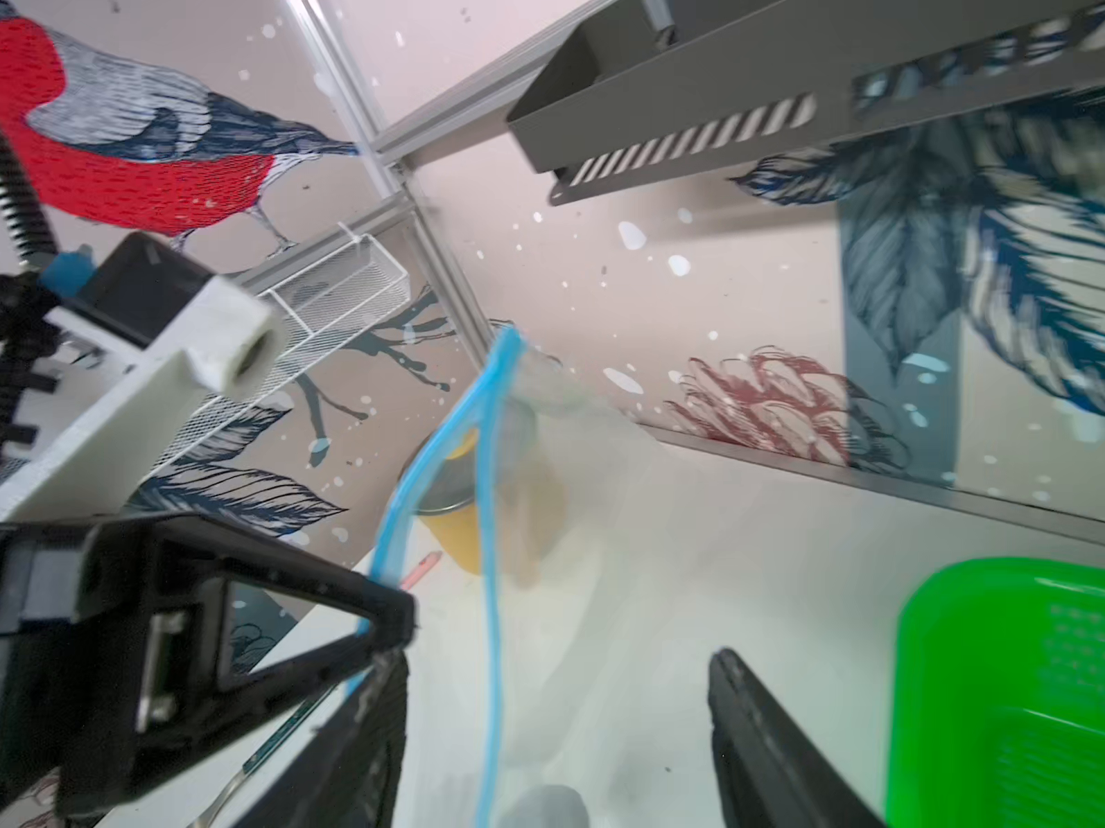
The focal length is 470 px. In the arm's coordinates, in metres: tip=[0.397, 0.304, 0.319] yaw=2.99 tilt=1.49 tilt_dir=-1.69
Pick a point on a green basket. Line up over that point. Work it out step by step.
Green basket: at (1064, 667)
Where the gripper would land: below the image
Offset right in the image ≈ 0.207 m
Offset up in the image ≈ 0.101 m
Image right, in the arm's axes = (cos(yaw), sin(yaw)) = (cos(2.99), sin(2.99)) = (-0.989, 0.151)
Image up, in the arm's axes = (-sin(yaw), cos(yaw)) = (-0.151, -0.989)
Move = offset right × image right + offset up × image up = 0.207 × (-0.989, 0.151) + 0.101 × (-0.151, -0.989) = (-0.220, -0.069) m
New position = tip + move = (0.397, 0.304) + (-0.220, -0.069) = (0.177, 0.235) m
Distance to move = √((-0.220)² + (-0.069)²) = 0.231 m
Lined up to begin with (within 0.02 m)? 0.231 ≥ 0.02, so no
